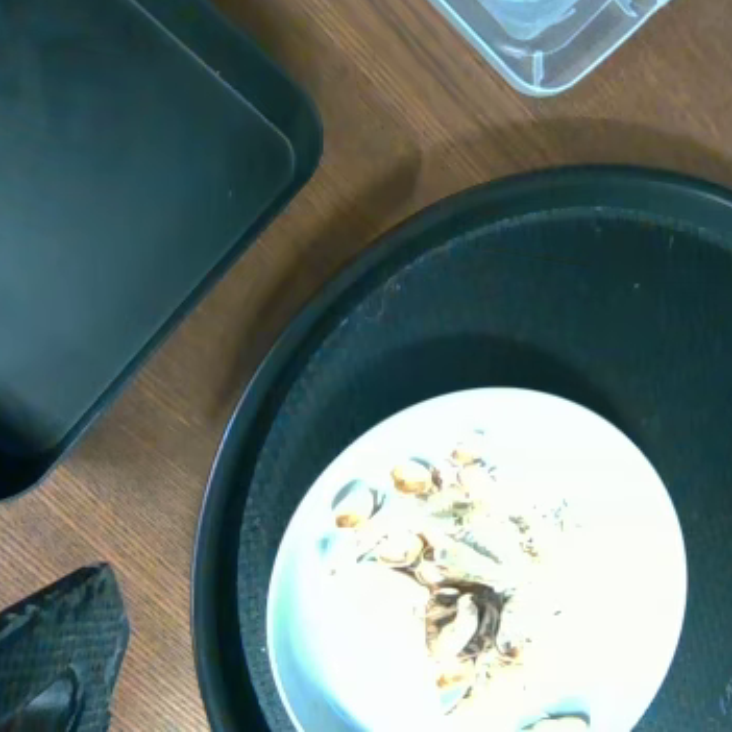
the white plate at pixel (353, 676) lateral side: left
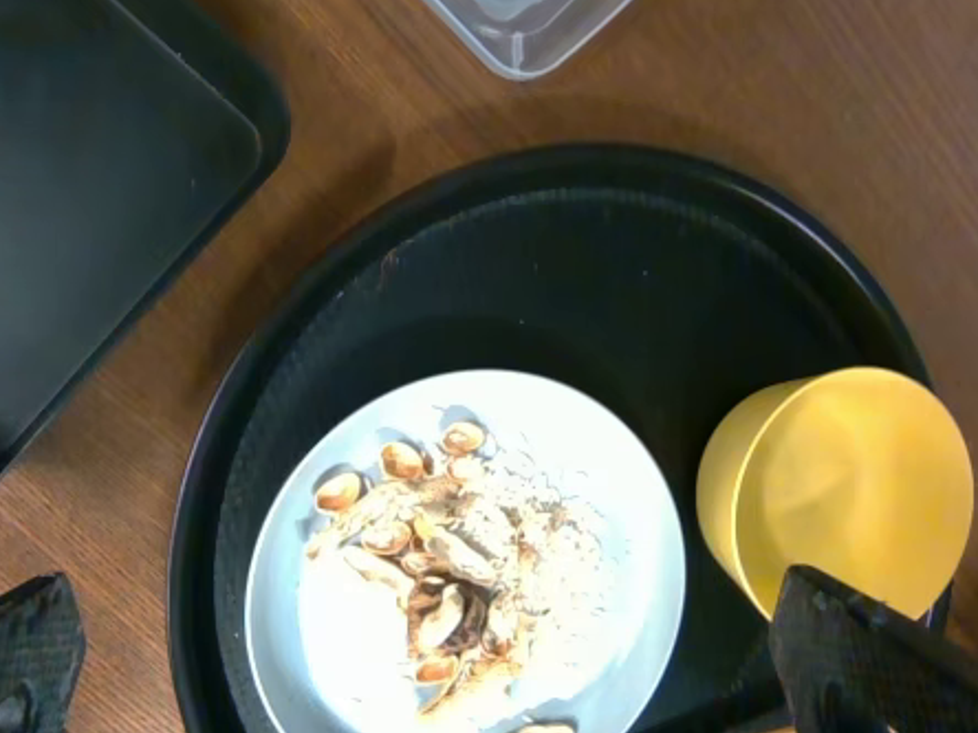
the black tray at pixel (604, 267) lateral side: right
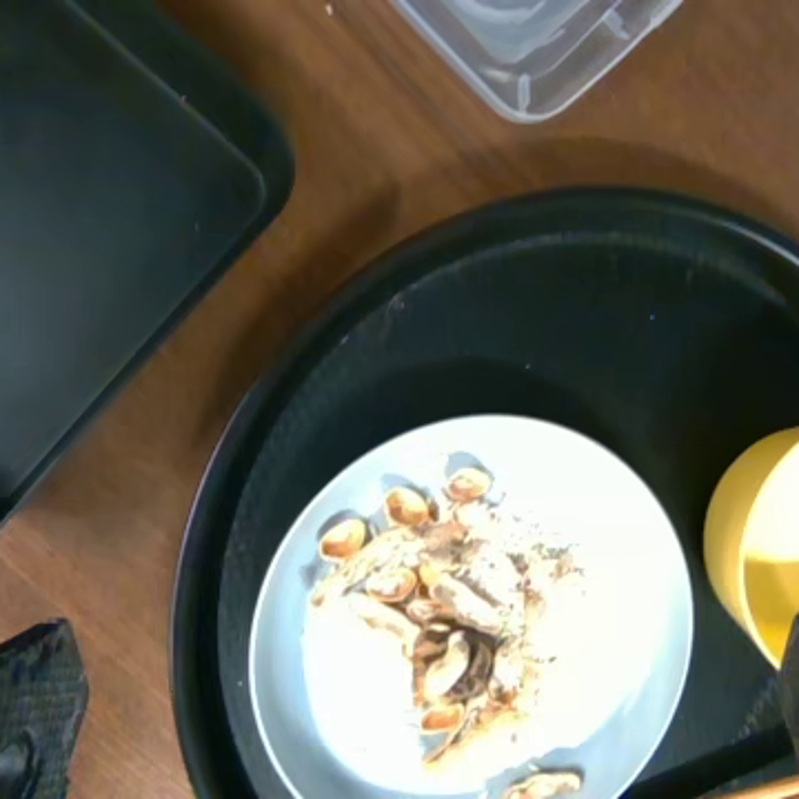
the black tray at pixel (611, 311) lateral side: right
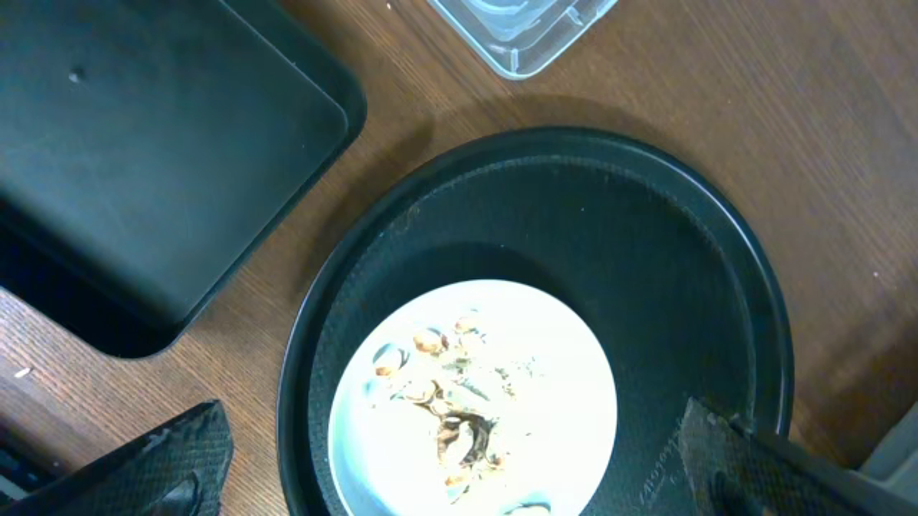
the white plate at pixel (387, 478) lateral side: left
